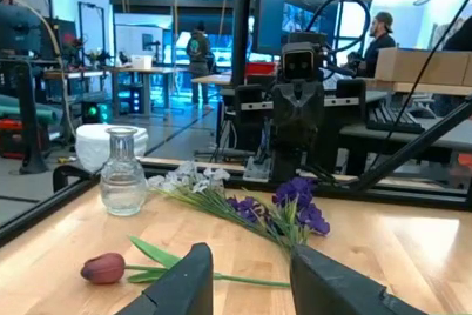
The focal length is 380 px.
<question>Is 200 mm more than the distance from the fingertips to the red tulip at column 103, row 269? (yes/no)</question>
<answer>No.</answer>
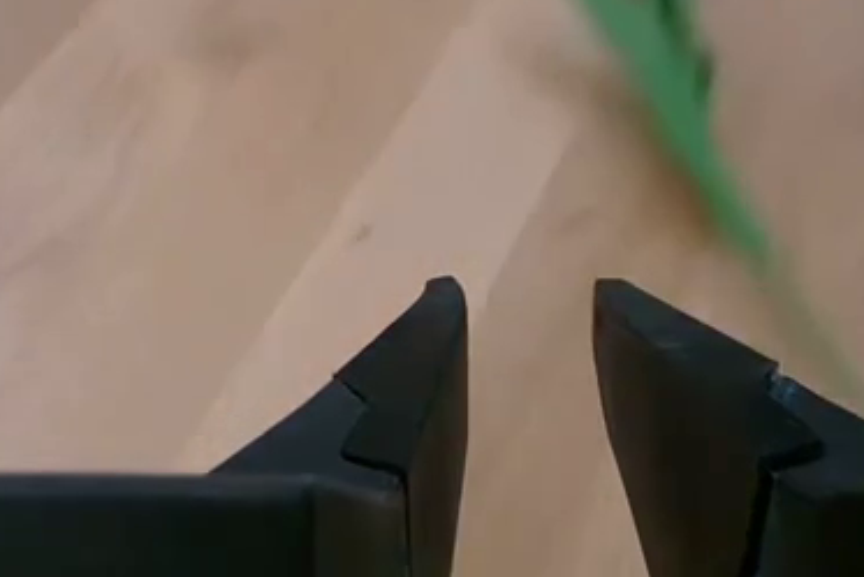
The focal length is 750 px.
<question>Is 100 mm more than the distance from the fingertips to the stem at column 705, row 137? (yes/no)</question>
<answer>No.</answer>
